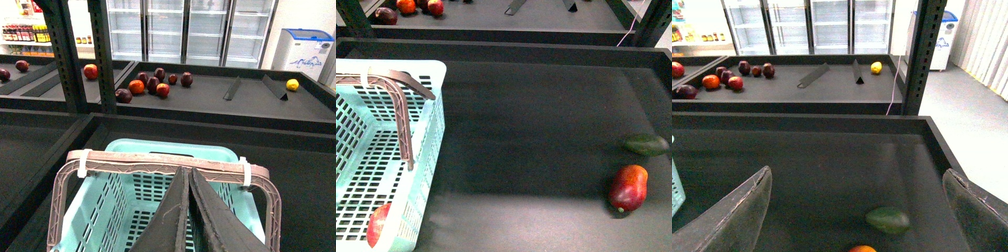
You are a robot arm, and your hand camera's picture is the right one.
Am I, at my fingertips, closer than 20 cm to the green fruit at (888,219)?
Answer: No
